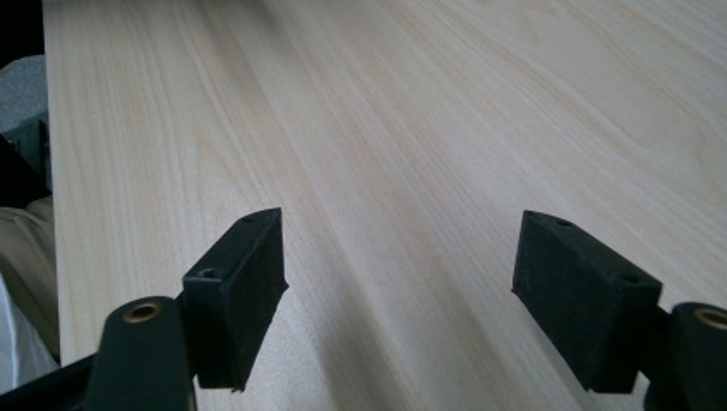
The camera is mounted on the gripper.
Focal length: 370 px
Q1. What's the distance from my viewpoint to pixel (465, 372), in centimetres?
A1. 11.6 centimetres

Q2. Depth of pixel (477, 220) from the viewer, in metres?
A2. 0.141 metres

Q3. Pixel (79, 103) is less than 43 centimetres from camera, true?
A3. yes

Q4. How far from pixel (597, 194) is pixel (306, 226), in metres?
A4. 0.112 metres

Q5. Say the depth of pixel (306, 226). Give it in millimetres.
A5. 147 millimetres

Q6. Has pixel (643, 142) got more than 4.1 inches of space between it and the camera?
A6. yes

